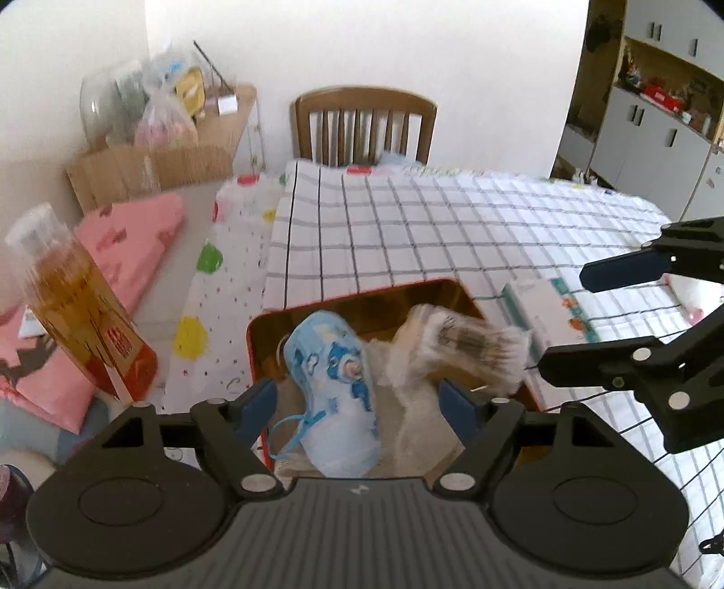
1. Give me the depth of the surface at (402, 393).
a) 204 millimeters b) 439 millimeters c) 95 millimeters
a) 204 millimeters
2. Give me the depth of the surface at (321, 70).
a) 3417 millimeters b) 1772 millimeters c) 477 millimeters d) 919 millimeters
d) 919 millimeters
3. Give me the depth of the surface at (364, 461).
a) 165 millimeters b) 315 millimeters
a) 165 millimeters
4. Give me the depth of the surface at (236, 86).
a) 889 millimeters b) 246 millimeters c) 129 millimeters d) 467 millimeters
a) 889 millimeters
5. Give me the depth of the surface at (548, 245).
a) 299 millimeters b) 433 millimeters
b) 433 millimeters
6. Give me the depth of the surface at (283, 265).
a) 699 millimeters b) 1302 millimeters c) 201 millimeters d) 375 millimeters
d) 375 millimeters
